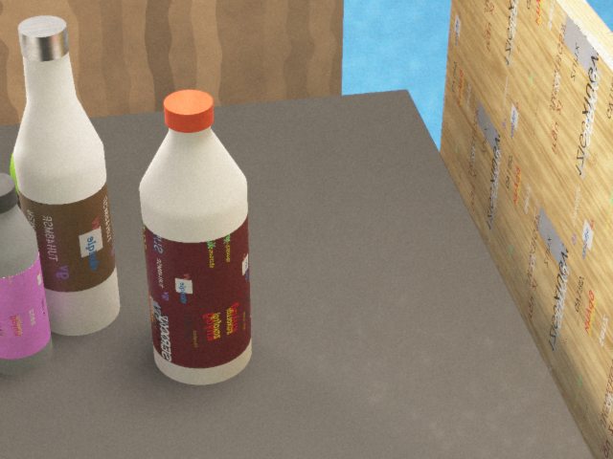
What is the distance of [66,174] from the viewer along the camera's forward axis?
2.730ft

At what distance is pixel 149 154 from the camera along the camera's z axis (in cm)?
110.8

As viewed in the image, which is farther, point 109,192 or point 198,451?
point 109,192

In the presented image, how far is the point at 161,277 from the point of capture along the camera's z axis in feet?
2.706

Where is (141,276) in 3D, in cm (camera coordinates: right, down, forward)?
(-12.6, 3.6, 96.7)

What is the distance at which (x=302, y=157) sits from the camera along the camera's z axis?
1.105 meters

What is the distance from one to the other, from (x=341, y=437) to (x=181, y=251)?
6.36 inches

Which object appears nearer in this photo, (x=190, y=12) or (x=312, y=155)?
(x=312, y=155)

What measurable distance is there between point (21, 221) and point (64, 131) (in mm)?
65

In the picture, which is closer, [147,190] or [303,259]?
[147,190]

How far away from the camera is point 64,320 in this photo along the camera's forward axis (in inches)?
35.58

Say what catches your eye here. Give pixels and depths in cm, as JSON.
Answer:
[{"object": "bottle", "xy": [64, 186], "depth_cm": 83.7}]

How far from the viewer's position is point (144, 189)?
0.803 meters

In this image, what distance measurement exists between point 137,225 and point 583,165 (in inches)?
14.11

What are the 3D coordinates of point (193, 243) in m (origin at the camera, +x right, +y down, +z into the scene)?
(-0.071, 0.009, 0.799)

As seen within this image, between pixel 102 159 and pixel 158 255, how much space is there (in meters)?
0.086

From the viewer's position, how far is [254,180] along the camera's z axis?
1076 millimetres

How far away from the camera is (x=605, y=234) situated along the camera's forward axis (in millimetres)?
863
